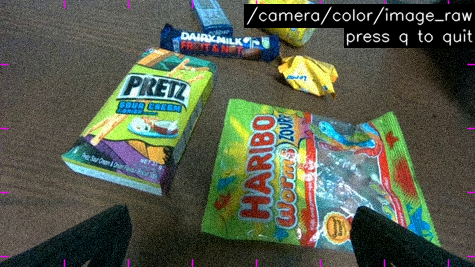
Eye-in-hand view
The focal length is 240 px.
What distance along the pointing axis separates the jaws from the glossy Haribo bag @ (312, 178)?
0.10 meters more.

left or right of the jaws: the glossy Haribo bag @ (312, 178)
Right for the glossy Haribo bag @ (312, 178).

